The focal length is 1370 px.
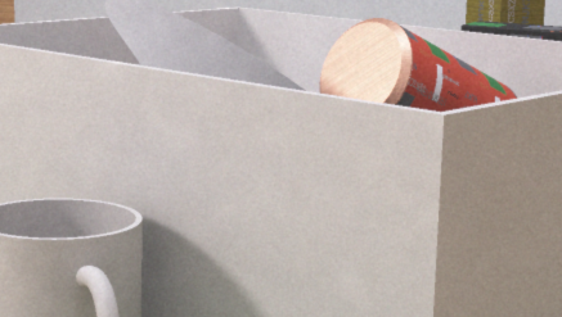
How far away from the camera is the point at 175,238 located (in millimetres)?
706

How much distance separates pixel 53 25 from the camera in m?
0.922

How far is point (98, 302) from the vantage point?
625 millimetres

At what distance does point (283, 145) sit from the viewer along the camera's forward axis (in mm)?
648

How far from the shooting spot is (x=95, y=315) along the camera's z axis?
2.156ft

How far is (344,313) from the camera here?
25.08 inches

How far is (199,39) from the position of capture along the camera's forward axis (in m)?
0.778

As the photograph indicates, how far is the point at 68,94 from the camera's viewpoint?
2.455ft
